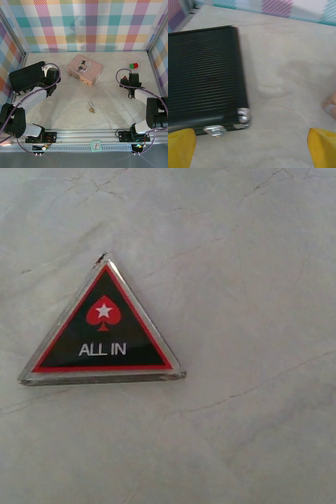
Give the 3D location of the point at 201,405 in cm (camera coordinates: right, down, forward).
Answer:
(1.4, 2.9, 15.2)

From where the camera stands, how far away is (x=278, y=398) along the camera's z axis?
0.153 meters

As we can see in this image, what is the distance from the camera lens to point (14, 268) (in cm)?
17.8

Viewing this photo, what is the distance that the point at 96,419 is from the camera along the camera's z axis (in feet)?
0.493

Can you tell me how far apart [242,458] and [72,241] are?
13.0cm

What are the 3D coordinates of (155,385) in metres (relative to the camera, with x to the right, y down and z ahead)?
(-0.005, 0.021, 0.156)

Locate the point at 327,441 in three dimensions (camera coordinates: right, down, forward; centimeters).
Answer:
(6.5, 4.3, 14.7)

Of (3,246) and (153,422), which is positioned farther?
(3,246)

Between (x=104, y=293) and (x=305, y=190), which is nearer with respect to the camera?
(x=104, y=293)

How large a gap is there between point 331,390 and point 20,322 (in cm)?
14.1

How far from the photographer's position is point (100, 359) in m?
0.152

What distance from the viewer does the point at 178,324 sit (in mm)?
166

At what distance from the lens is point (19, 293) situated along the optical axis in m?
0.172

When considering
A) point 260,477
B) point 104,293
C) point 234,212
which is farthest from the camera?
point 234,212

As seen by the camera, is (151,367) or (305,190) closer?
(151,367)

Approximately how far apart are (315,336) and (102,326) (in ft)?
0.311

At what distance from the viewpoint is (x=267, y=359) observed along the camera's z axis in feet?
0.525

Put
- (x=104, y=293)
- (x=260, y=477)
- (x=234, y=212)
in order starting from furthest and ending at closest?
(x=234, y=212) → (x=104, y=293) → (x=260, y=477)

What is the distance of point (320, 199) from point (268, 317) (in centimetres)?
7.5

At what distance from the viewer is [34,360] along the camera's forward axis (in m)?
0.153

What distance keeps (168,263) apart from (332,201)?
0.093 m

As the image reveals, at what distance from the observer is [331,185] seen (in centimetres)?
19.6
